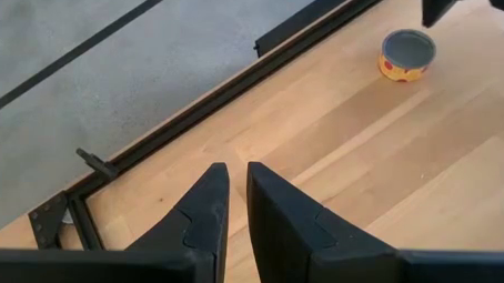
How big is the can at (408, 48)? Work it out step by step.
Real size ~ 7.2 cm
Edge pixels: (401, 81), (413, 30)
Apparent size = sqrt((413 - 401)**2 + (81 - 30)**2) = 52 px
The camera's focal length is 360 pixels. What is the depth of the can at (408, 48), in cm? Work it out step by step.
Depth = focal length * real size / apparent size = 360 * 7.2 / 52 = 49.8 cm
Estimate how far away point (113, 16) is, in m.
1.997
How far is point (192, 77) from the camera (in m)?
1.661
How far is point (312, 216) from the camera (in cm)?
7.1
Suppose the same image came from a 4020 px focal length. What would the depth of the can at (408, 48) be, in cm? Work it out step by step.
Depth = focal length * real size / apparent size = 4020 * 7.2 / 52 = 556.6 cm
